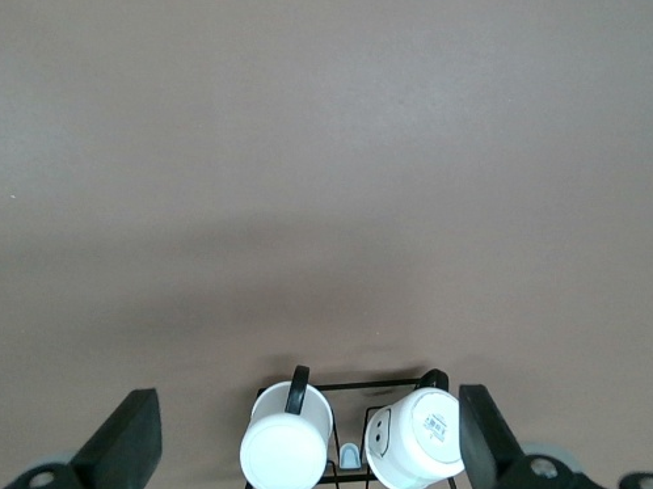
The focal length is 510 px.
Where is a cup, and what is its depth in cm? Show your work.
Pixel: (286, 437)
Endpoints: (249, 425), (328, 439)
Size in the image = sqrt((328 - 249)**2 + (439 - 425)**2) = 80 px
Actual size ~ 8.4 cm
Depth = focal length * actual size / size in the image = 510 * 8.4 / 80 = 53.5 cm
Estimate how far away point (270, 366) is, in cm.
64.6
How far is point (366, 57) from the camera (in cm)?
59.5
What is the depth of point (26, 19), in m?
0.588
